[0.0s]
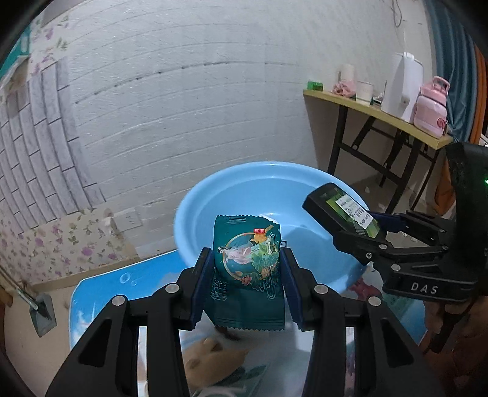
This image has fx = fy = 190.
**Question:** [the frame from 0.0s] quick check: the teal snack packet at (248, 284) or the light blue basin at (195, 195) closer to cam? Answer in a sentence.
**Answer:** The nearer one is the teal snack packet.

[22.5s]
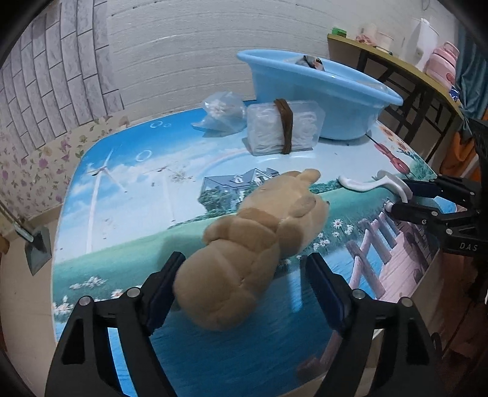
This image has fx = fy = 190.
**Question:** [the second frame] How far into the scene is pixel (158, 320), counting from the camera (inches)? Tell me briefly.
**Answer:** 2.6 inches, roughly.

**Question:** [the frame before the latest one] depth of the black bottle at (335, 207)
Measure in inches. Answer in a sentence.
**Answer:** I'd estimate 6.4 inches.

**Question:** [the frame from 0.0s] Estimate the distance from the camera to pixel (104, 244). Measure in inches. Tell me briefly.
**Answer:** Close to 27.2 inches.

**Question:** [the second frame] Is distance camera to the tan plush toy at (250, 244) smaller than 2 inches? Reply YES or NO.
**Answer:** NO

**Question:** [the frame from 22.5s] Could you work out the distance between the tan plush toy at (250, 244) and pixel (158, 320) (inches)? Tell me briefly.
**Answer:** Straight line: 2.3 inches.

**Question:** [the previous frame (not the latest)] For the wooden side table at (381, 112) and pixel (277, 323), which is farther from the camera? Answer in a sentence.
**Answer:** The more distant is the wooden side table at (381, 112).

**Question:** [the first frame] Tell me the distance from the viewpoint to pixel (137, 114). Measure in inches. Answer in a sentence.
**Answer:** The camera is 19.2 inches from pixel (137, 114).

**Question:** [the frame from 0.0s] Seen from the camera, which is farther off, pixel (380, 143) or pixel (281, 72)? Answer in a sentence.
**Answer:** That's pixel (380, 143).

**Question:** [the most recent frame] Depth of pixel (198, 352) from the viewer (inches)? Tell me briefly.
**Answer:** 3.4 inches.

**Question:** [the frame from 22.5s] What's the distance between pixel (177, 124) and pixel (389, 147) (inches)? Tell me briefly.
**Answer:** About 14.0 inches apart.

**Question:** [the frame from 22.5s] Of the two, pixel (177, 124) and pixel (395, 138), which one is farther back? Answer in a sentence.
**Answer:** Pixel (395, 138) is more distant.

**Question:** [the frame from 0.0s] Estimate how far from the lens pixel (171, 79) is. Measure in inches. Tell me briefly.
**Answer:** 18.5 inches, roughly.

